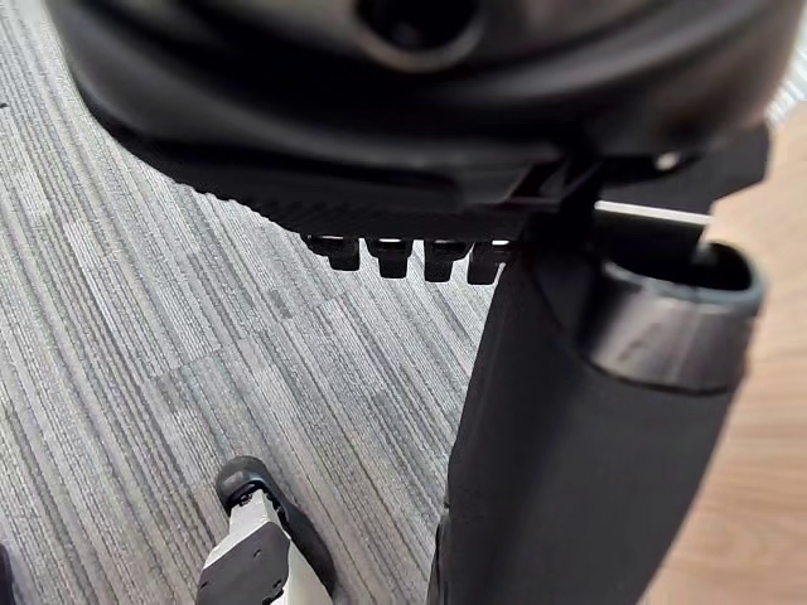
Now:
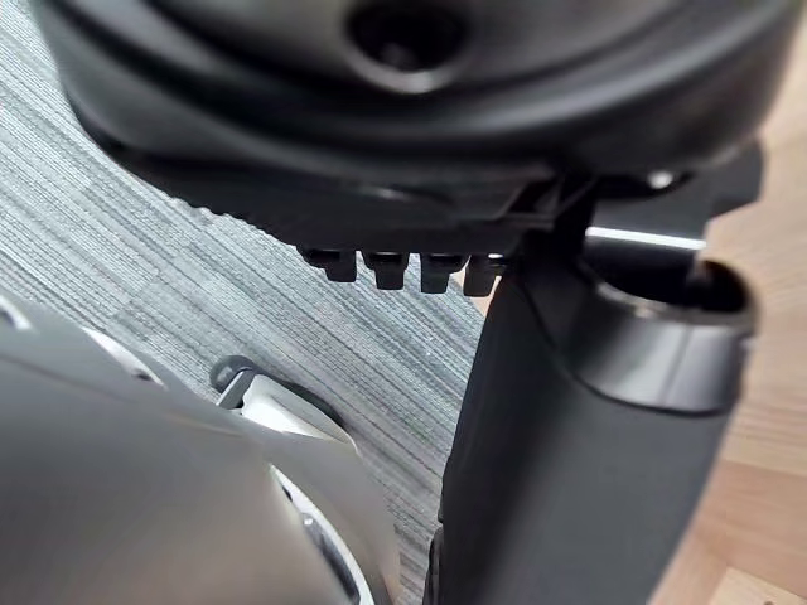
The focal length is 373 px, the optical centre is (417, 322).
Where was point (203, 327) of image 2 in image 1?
[236, 416]
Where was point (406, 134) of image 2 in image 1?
moved
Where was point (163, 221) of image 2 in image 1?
[245, 301]
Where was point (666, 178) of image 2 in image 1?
moved
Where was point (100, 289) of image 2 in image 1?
[157, 347]
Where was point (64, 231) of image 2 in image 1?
[153, 284]
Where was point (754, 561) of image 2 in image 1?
out of view
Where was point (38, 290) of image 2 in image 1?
[99, 330]
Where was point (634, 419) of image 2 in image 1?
moved
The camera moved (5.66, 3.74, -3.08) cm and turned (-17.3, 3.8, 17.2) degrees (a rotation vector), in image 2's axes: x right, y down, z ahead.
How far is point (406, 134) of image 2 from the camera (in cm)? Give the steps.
Same point in image 1: it moved, so can't triangulate
Estimated depth ≈ 4.4 cm
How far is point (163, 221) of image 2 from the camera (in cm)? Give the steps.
Same point in image 1: (245, 301)
Lens distortion: small
With the camera's turn undone = (245, 301) rotated by (17.3, -3.8, -17.2) degrees = (190, 243)
Shift in x = 190 − 163 = 27 px
Pixels from centre = 190 − 417 = -227 px
Depth = (focal length × move right − pixels from centre × move ahead) ÷ shift = (373 × 5.66 − (-227) × (-3.08)) ÷ 27 = (2111.18 − 699.16) ÷ 27 = 1412.02 ÷ 27 = 52.3 cm
